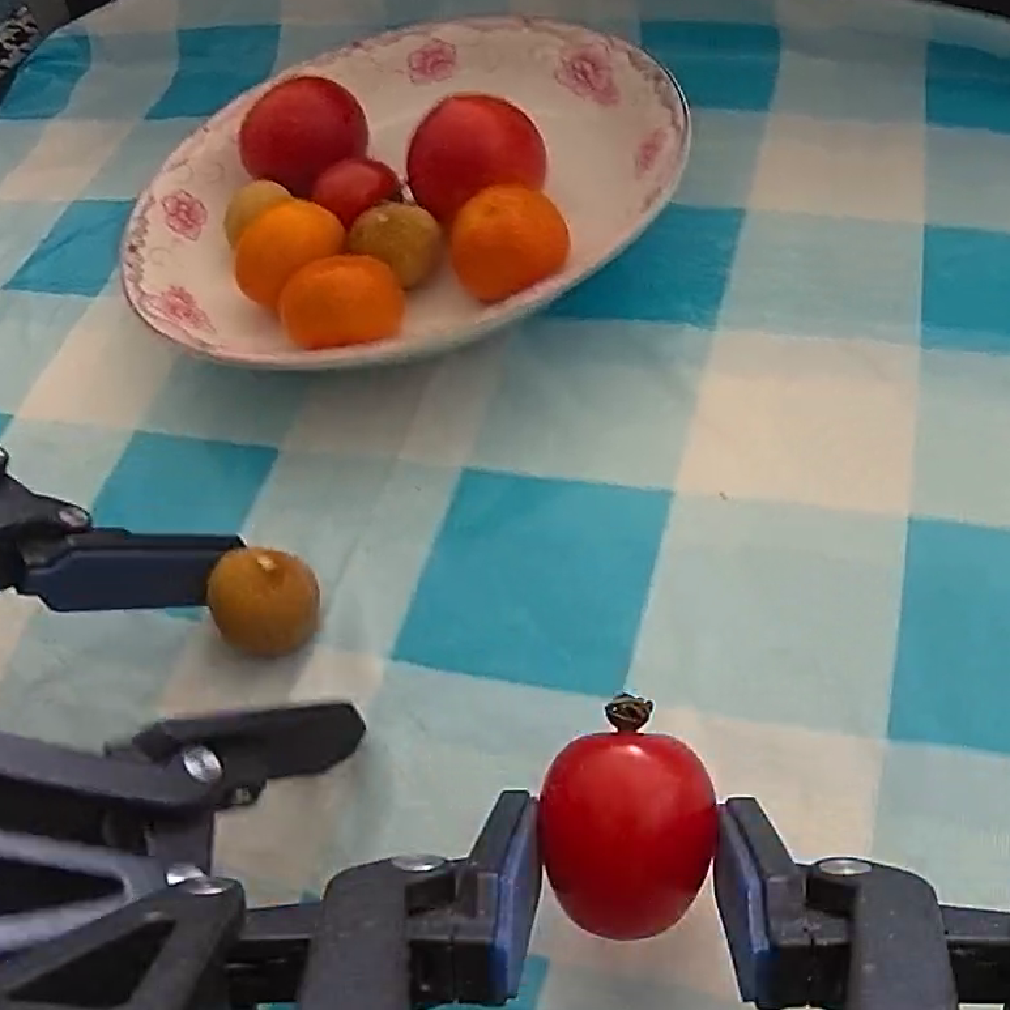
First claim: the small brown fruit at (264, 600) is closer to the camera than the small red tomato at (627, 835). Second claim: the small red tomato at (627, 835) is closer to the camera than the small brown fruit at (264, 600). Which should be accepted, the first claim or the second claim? the second claim
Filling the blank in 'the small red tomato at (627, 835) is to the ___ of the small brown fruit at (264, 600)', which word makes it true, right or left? right
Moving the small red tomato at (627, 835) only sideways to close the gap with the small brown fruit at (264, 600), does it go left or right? left
